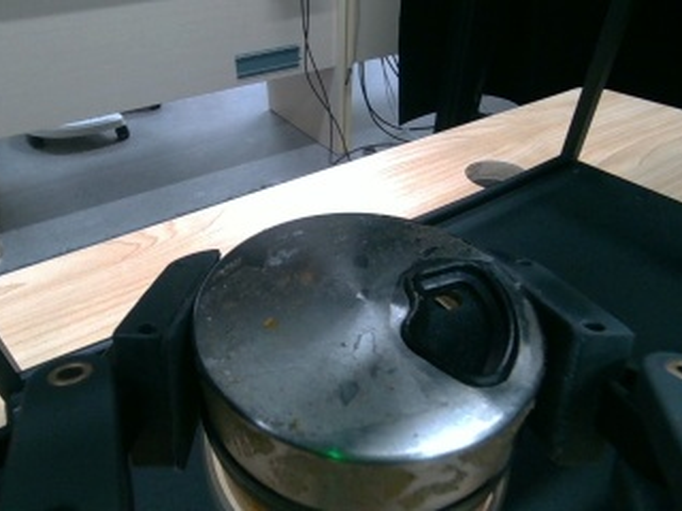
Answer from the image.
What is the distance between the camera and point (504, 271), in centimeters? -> around 8.7 centimeters
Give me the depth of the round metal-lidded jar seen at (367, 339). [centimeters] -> around 7.4 centimeters
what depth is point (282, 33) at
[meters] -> around 1.330 meters
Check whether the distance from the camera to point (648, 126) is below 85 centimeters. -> yes
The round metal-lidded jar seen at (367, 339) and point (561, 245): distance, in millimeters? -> around 242 millimeters
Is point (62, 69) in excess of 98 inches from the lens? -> no
